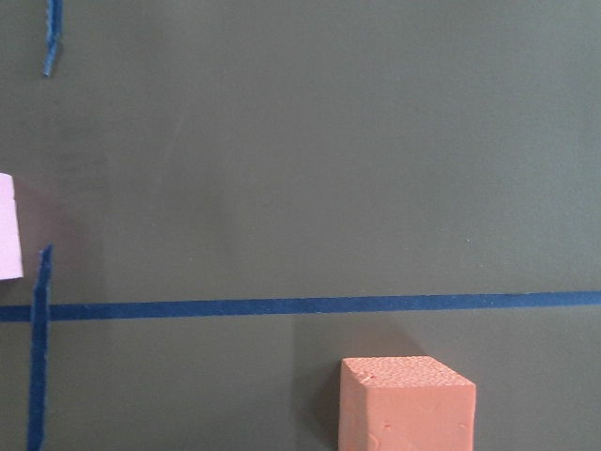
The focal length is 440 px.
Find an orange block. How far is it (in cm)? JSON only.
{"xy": [408, 405], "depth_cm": 21.8}
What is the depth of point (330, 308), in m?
0.279
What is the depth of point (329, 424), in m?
0.274
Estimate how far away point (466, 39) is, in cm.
29.9
